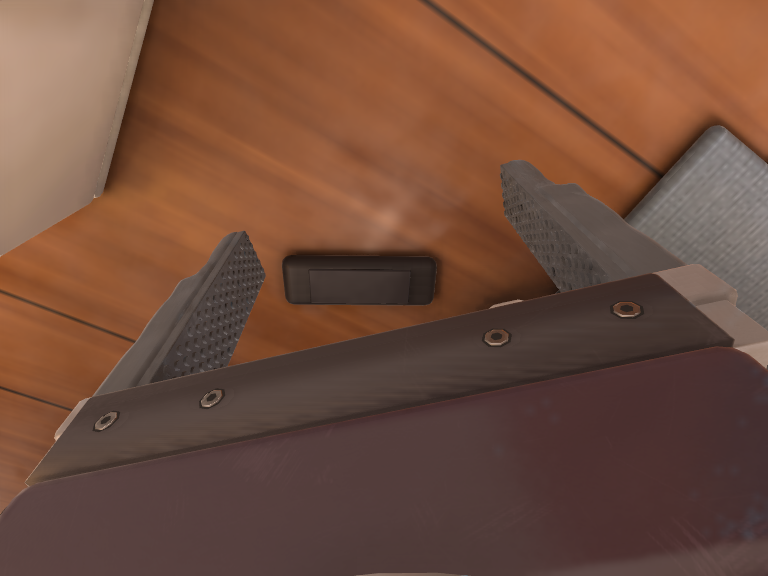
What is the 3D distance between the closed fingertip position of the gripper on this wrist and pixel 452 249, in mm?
210

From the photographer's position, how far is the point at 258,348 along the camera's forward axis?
434 millimetres

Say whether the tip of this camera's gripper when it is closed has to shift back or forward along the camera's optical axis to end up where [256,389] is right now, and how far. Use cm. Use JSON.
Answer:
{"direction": "back", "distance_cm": 11.0}

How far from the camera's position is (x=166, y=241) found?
370 mm

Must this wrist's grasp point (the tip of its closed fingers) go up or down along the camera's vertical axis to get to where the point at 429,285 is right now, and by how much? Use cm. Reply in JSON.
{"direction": "down", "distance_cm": 2.6}

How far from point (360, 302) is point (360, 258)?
41 millimetres

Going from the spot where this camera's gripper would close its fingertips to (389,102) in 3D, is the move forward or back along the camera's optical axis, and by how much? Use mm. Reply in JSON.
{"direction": "forward", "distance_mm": 134}

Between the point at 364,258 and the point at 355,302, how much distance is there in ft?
0.139

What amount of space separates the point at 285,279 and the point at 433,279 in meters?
0.133

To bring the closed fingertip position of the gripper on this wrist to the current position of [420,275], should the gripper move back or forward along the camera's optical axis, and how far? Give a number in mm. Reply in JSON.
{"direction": "forward", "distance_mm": 192}

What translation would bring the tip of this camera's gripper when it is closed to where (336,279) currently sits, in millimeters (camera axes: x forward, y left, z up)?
(187, 38, -21)

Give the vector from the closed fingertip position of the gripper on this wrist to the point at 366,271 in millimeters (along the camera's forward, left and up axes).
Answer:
(184, 12, -14)

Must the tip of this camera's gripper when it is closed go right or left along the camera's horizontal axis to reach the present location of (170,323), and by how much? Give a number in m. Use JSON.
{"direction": "left", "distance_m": 0.060}

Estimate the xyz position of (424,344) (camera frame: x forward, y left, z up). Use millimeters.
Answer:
(72, -7, -10)

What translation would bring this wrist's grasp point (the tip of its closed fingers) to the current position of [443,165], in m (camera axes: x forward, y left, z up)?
(0.160, -0.052, 0.072)

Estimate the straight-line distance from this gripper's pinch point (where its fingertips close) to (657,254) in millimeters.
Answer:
113

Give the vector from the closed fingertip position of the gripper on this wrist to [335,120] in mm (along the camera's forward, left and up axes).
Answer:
(140, 34, 101)

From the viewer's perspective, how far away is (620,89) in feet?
1.044

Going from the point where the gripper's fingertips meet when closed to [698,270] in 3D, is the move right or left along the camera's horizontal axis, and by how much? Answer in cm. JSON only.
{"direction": "right", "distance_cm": 6.7}

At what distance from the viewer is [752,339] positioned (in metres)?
0.070
